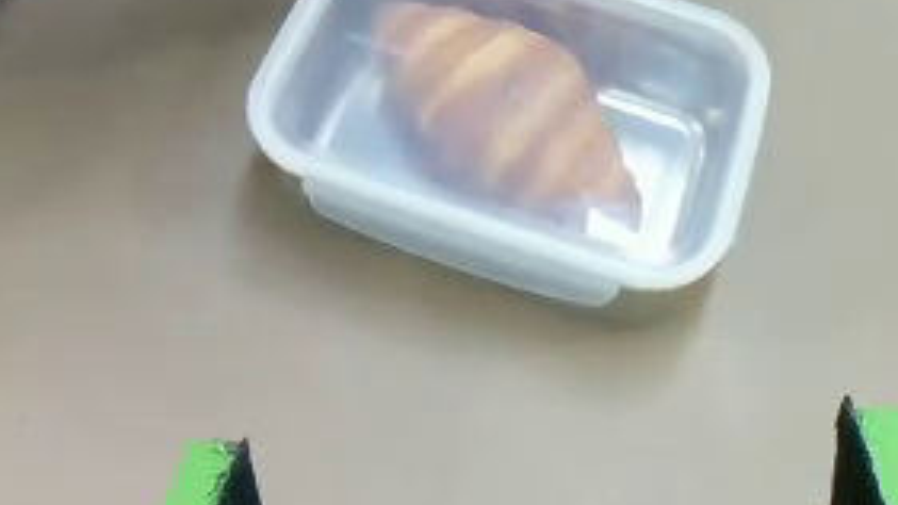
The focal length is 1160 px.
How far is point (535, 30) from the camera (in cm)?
50.6
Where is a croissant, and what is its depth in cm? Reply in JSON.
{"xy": [500, 103], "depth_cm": 47.2}
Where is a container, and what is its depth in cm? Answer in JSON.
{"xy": [669, 71], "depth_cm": 50.3}
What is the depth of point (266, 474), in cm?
41.4
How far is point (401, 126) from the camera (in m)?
0.498
